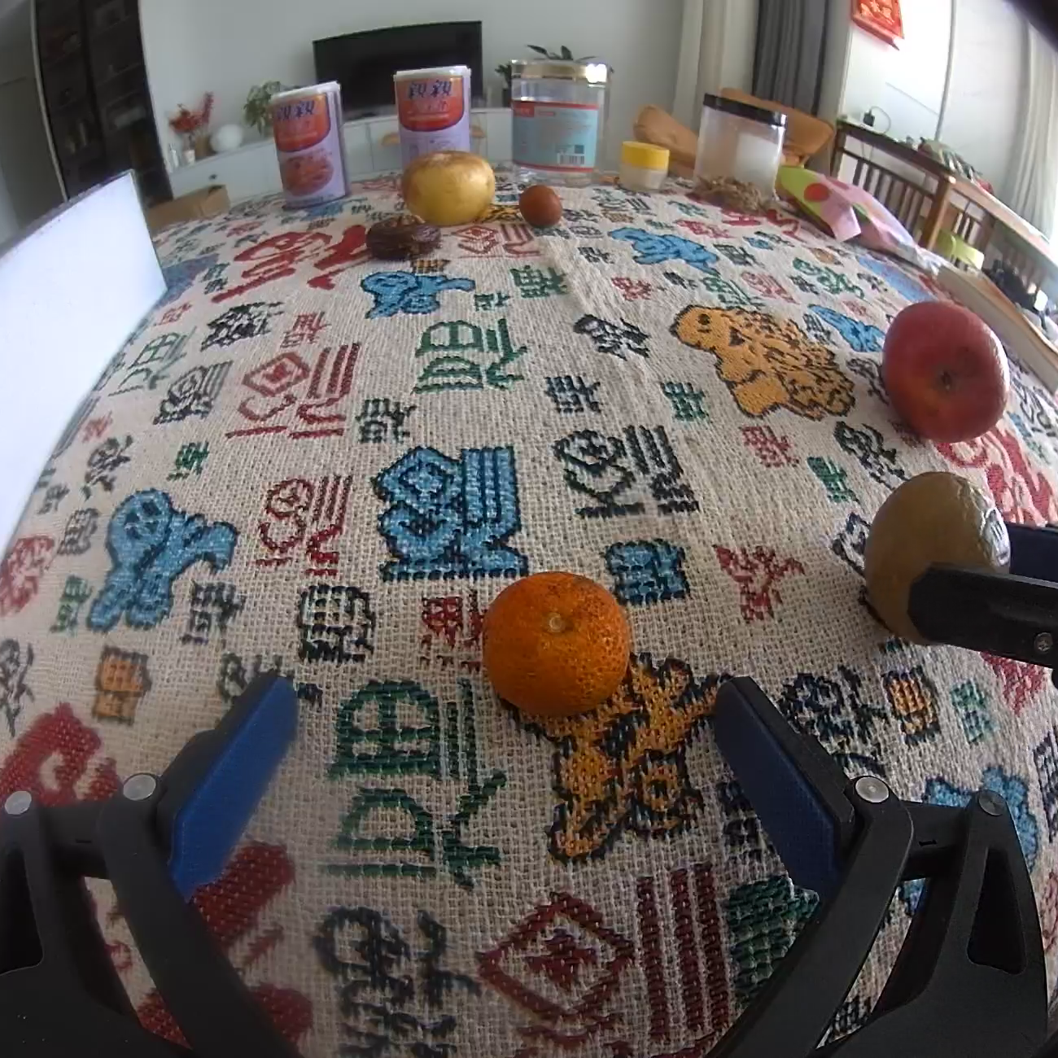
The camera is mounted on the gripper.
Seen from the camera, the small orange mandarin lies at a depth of 3.8 inches.
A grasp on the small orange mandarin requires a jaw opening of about 1.2 inches.
